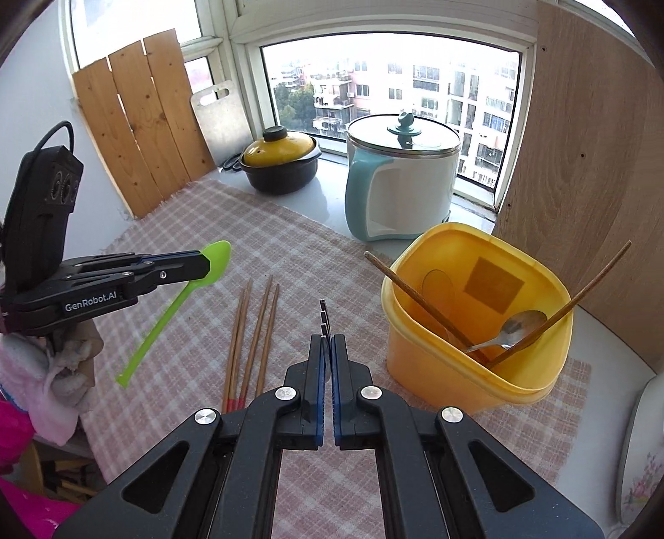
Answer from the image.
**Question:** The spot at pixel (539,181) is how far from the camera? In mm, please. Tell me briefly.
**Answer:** Roughly 252 mm.

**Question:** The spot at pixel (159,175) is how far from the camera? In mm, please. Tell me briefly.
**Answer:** Roughly 522 mm.

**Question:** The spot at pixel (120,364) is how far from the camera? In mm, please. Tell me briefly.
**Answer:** Roughly 277 mm.

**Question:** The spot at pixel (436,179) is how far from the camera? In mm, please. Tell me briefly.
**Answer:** Roughly 302 mm.

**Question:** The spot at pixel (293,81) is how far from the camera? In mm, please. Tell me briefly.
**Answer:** Roughly 549 mm.

